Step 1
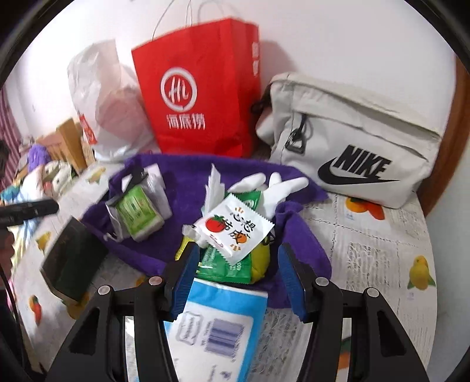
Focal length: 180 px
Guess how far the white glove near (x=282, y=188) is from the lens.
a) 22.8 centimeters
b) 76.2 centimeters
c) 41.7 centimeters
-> a
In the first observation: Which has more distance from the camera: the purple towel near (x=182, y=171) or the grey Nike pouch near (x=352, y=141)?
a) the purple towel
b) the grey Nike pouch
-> a
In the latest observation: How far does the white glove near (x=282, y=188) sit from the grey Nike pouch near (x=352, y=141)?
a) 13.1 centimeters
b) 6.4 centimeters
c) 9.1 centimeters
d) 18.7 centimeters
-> a
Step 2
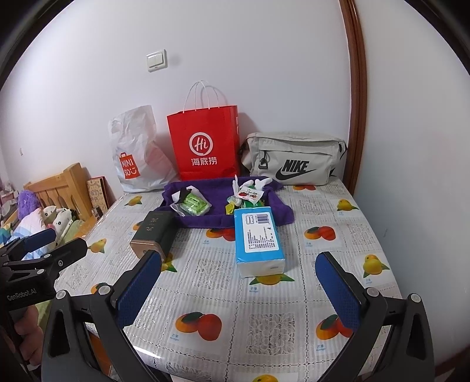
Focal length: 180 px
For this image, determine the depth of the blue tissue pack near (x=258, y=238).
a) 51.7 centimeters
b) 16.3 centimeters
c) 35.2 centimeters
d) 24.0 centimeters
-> c
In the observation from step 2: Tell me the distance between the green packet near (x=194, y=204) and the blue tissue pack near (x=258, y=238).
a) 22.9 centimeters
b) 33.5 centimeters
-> a
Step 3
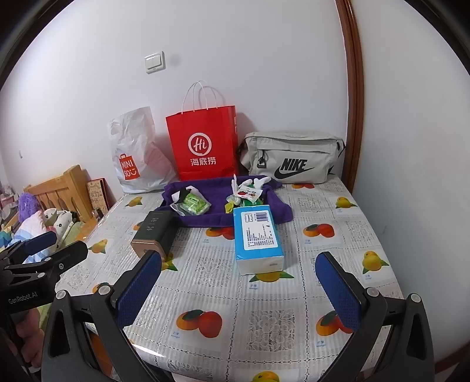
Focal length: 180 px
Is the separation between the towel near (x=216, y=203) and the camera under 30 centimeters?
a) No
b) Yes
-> a
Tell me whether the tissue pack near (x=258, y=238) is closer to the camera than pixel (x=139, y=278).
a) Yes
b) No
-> b
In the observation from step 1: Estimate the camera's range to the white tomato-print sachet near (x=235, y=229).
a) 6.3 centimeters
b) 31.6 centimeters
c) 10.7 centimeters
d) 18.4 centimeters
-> d
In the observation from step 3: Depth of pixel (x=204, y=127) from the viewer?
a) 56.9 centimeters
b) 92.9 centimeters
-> a
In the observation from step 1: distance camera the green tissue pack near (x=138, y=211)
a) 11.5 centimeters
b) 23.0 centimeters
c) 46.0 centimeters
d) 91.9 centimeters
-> b
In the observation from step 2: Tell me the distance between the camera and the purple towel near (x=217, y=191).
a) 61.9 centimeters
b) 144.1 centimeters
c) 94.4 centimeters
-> a
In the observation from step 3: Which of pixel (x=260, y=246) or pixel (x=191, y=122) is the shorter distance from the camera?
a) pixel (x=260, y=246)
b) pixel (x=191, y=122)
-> a
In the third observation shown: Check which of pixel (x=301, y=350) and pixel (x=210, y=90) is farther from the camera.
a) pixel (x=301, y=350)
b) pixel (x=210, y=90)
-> b
